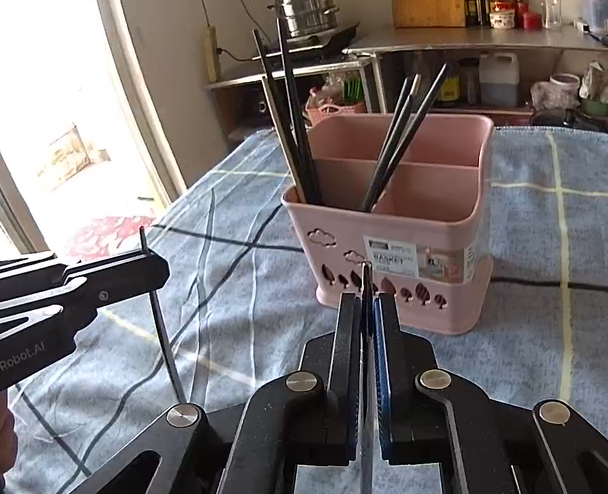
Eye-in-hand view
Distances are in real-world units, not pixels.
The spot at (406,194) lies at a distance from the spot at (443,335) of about 113 millimetres.
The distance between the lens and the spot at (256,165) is 613 millimetres.
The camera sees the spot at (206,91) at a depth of 1473 millimetres.
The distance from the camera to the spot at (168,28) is 1240 millimetres.
